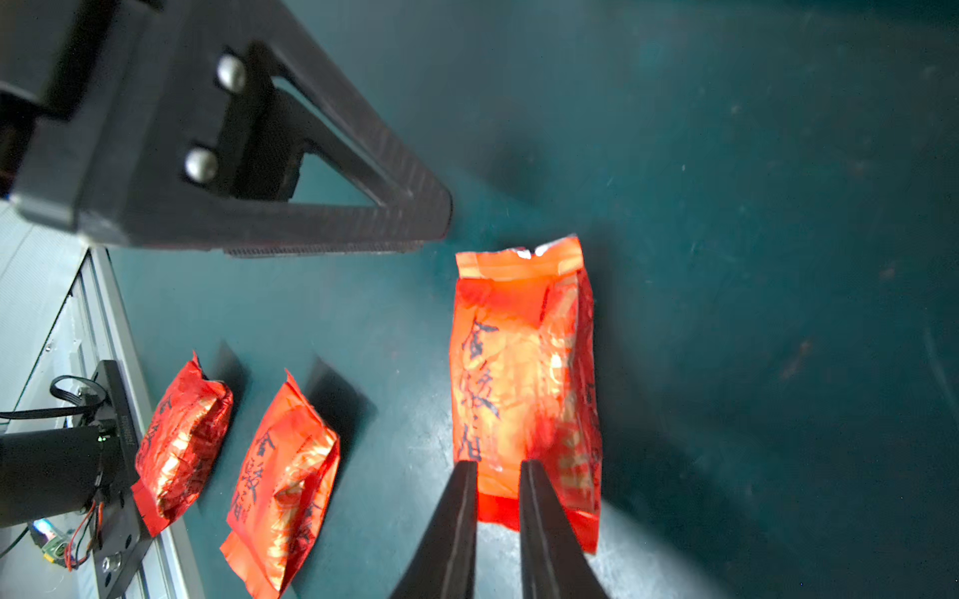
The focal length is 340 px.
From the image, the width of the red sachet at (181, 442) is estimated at 5.0 cm.
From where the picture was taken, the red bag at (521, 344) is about 10.2 cm away.
